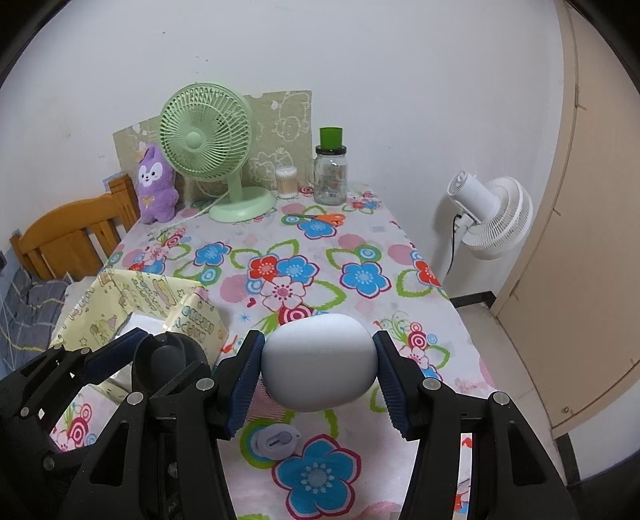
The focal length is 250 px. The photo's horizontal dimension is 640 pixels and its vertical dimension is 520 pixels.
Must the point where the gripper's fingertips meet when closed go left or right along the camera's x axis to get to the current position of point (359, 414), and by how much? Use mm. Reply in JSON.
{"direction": "right", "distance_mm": 43}

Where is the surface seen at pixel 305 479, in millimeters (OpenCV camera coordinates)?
(-13, 198, 176)

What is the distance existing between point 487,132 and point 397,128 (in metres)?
0.356

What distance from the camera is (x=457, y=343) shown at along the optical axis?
0.287 m

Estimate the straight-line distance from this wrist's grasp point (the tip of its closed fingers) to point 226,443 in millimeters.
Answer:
185

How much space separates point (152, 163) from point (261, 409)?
0.639 metres

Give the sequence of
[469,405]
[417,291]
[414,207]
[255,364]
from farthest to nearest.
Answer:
[414,207]
[417,291]
[255,364]
[469,405]

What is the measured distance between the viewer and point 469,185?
558mm

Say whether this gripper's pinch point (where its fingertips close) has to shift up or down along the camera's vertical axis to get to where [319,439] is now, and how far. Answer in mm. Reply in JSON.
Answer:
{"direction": "down", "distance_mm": 131}

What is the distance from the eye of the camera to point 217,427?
0.061 meters

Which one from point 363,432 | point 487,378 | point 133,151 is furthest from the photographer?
point 133,151

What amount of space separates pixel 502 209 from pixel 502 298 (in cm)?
80.8

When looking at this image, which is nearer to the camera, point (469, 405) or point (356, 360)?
point (469, 405)

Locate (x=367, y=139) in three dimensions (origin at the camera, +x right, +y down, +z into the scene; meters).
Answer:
(0.141, -0.381, 0.614)

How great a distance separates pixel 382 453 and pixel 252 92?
0.745 metres

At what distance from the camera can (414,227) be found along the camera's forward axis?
32.71 inches

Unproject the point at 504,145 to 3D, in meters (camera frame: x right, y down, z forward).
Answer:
(0.681, -0.472, 0.615)

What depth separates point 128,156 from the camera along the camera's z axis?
511 mm

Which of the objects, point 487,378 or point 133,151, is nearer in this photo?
point 487,378

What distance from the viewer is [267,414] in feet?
0.753

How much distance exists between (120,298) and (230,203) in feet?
1.186

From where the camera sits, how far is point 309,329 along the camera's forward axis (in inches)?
4.40

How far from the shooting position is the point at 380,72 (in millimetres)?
478

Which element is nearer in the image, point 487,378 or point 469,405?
point 469,405

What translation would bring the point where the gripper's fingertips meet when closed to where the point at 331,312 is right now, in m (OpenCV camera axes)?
(0.018, 0.016, 0.209)

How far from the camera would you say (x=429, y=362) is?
0.889ft
